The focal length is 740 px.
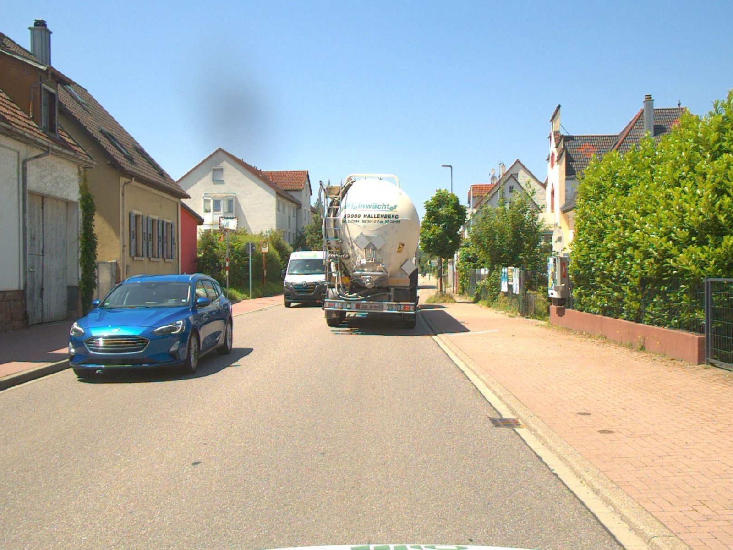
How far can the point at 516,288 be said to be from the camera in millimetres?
26176

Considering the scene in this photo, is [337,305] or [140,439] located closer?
[140,439]

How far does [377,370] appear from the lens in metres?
11.8

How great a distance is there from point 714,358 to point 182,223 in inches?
1133

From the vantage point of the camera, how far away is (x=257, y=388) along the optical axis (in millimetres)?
9686

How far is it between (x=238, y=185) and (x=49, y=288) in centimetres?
4970

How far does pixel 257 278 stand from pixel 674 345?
3417 cm

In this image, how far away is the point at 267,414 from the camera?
319 inches

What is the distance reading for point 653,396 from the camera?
887cm

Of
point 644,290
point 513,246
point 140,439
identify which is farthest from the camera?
point 513,246

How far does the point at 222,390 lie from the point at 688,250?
744 cm

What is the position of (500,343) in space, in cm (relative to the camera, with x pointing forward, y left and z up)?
(1585, -288, -139)

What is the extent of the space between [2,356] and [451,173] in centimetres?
3963

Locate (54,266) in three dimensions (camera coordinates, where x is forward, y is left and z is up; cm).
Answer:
(2128, 895, 24)

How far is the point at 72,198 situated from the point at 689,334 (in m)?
17.2

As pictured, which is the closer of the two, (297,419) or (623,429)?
(623,429)

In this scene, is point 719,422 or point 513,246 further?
point 513,246

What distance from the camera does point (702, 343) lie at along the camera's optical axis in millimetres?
11244

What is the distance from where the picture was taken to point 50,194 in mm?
20144

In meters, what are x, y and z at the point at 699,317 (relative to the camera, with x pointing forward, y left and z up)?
(11.78, -5.31, -0.65)

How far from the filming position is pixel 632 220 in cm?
1409

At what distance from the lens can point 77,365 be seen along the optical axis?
12.7 meters

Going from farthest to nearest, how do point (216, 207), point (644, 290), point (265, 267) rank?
point (216, 207)
point (265, 267)
point (644, 290)
